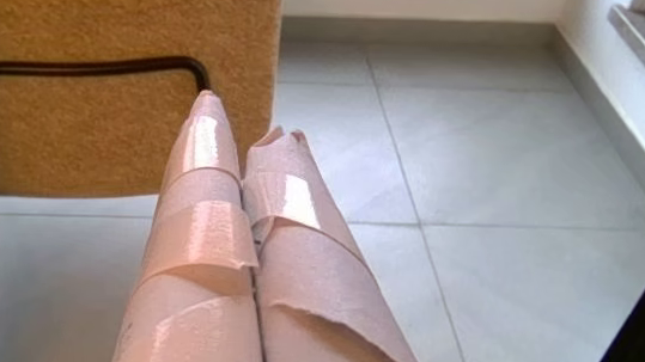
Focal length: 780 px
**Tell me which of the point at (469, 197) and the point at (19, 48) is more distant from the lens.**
the point at (469, 197)

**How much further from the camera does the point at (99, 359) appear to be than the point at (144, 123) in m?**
0.26m

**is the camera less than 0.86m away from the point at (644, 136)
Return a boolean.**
false

